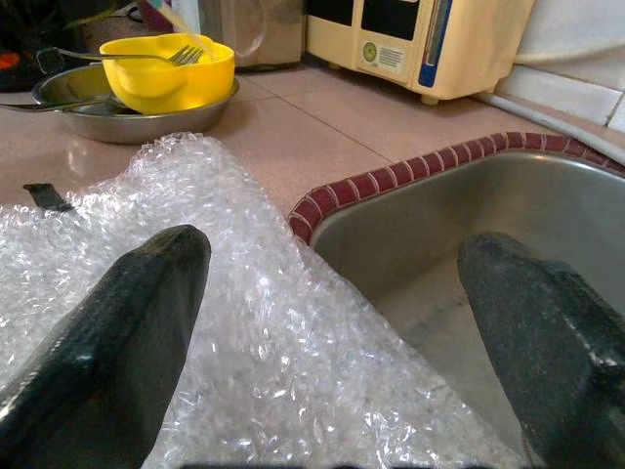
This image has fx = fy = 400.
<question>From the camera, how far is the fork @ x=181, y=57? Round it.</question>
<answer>33 cm</answer>
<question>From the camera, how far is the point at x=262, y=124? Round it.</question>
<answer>36 cm</answer>
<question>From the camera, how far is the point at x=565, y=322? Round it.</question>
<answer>6 cm</answer>
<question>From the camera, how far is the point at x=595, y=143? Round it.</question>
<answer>35 cm</answer>
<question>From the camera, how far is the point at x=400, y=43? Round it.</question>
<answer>38 cm</answer>
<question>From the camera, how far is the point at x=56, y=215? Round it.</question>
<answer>18 cm</answer>
